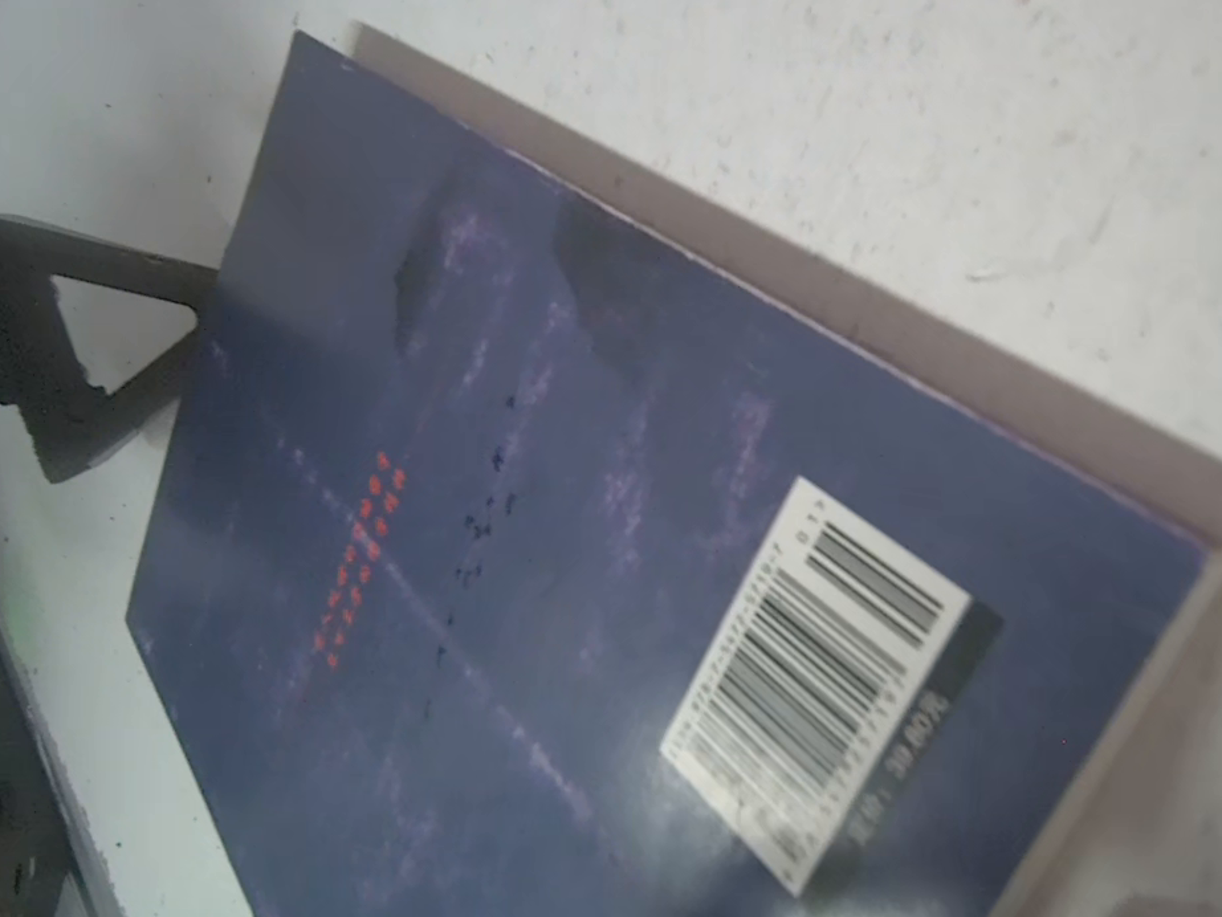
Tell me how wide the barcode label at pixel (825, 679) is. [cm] 2.4 centimetres
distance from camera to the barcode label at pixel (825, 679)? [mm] 103 millimetres
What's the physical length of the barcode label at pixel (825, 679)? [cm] 3.8 centimetres
